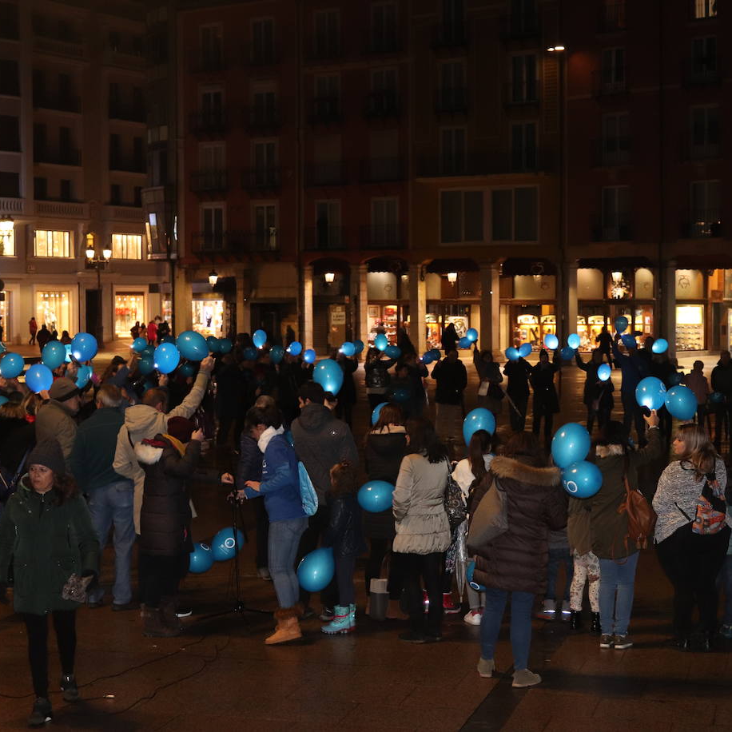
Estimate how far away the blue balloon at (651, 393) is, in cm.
1014.8
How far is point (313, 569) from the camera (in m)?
8.844
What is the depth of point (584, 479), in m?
7.840
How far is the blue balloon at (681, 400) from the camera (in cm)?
1003.9
